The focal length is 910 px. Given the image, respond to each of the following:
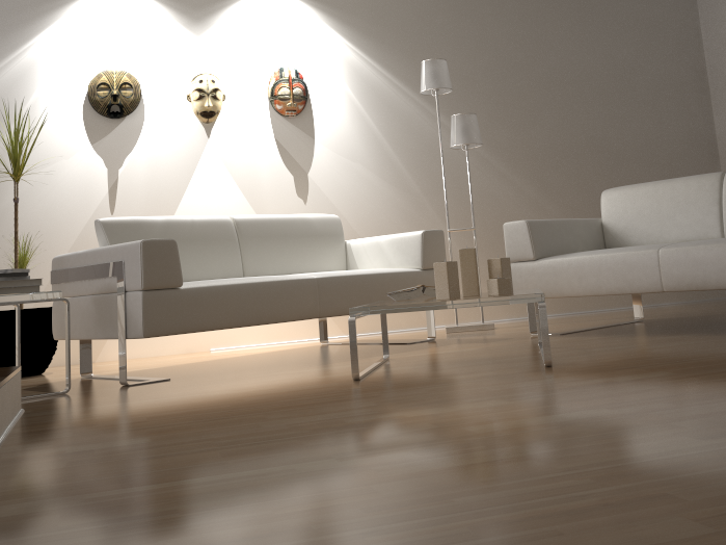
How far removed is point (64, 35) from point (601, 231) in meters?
3.41

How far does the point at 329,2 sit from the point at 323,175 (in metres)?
1.18

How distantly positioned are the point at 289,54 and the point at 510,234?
2147mm

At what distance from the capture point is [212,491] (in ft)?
5.61

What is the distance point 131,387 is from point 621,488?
2687 mm

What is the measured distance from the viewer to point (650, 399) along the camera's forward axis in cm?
230

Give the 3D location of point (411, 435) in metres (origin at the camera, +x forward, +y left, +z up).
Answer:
(2.10, -0.11, -0.35)

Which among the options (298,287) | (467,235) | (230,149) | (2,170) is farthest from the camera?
(467,235)

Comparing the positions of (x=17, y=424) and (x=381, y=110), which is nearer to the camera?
(x=17, y=424)

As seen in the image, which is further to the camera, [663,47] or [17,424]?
[663,47]

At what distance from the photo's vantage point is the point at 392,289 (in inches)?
182

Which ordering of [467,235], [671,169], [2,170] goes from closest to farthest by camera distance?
[2,170] → [467,235] → [671,169]

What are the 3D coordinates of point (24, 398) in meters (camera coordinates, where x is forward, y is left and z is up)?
(3.65, 1.28, -0.46)

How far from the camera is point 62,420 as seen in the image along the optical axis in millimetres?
2914

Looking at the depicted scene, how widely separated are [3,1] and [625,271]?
3.96 metres

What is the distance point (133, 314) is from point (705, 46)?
4981 millimetres

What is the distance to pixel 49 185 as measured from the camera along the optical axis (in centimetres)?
548

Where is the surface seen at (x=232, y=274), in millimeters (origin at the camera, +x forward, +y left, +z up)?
(4739, 665, -1)

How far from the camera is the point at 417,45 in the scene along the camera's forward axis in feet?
20.1

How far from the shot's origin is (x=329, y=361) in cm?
422

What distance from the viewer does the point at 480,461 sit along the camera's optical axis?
1.75 metres

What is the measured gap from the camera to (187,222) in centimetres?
466

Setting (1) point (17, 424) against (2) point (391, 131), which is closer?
(1) point (17, 424)
